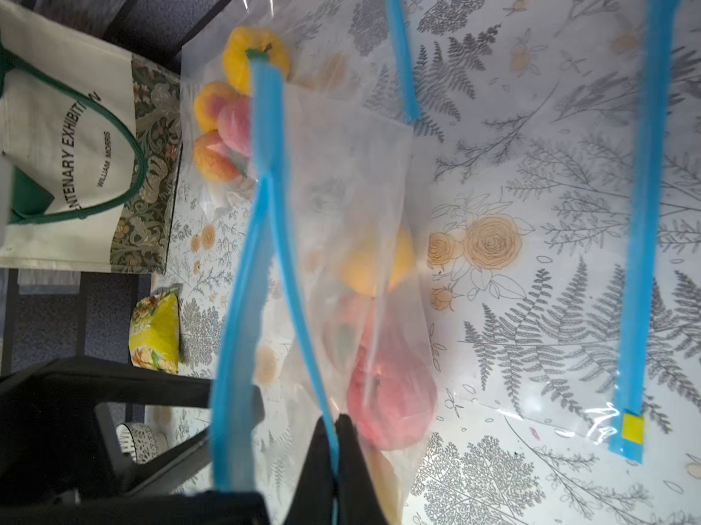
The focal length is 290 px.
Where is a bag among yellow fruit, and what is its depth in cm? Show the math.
Location: (155, 327)
Edges: (130, 330), (179, 331)
Apparent size = sqrt((179 - 130)**2 + (331 - 330)**2) = 49 px
True size ~ 8.5 cm
Distance = focal length * true size / apparent size = 290 * 8.5 / 49 = 50.3 cm
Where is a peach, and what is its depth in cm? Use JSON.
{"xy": [210, 154], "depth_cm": 38.3}
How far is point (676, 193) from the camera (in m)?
0.174
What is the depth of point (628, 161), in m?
0.187
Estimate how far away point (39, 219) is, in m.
0.379
